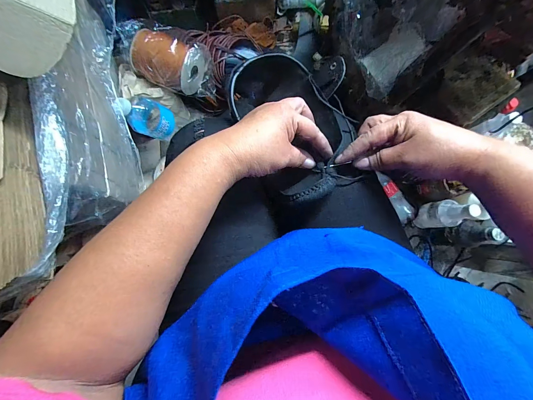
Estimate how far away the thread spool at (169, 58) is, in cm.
62.3
